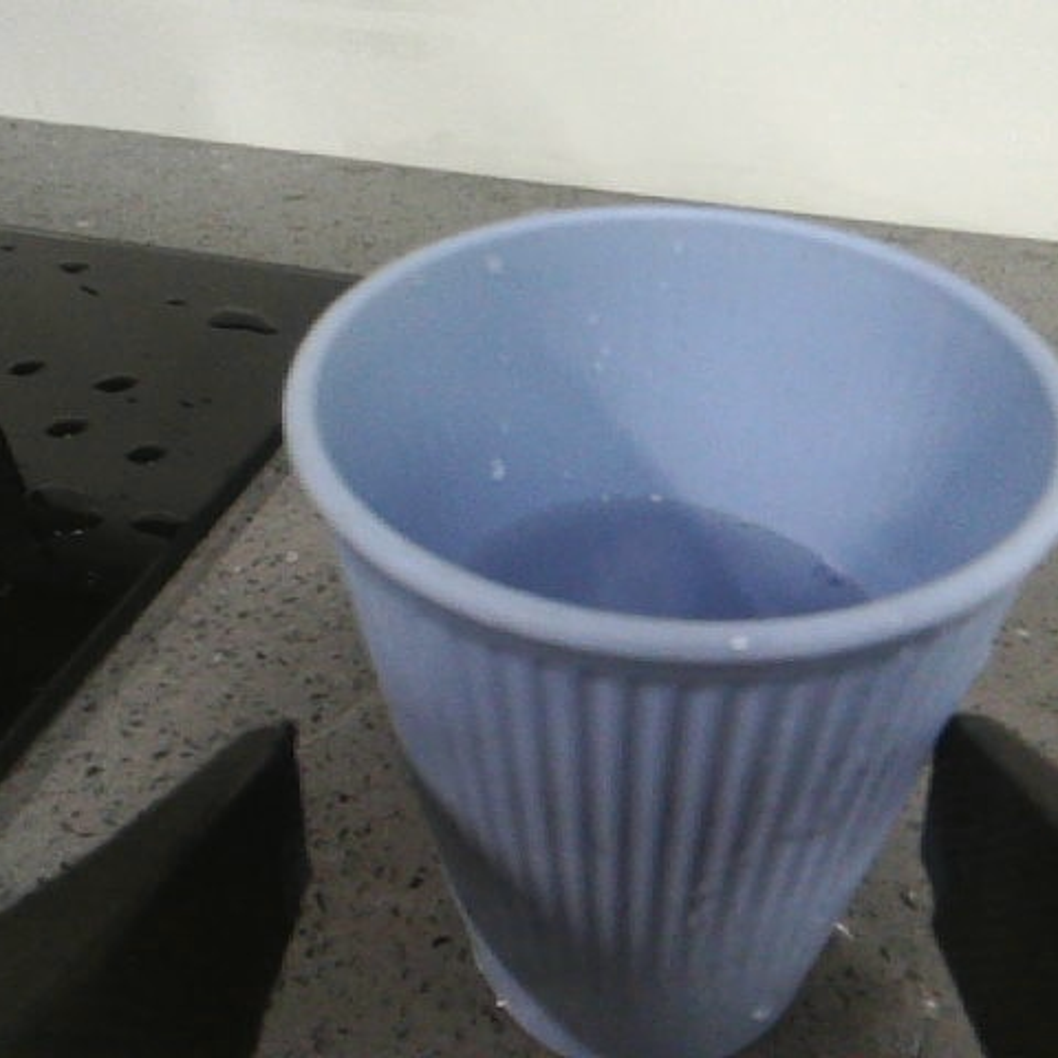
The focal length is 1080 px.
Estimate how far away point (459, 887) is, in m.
0.135
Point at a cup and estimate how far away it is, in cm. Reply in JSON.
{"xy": [693, 490], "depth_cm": 15.6}
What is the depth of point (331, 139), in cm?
42.2
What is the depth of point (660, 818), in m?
0.099
